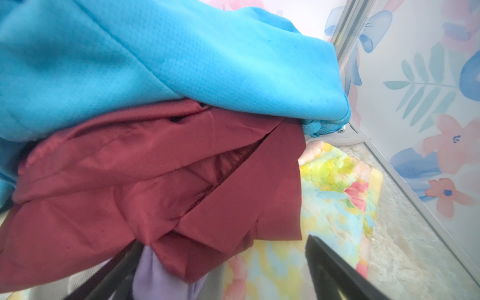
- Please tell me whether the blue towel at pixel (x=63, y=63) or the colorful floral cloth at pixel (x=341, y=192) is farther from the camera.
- The colorful floral cloth.
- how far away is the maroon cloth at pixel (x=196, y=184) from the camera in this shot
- 3.9 in.
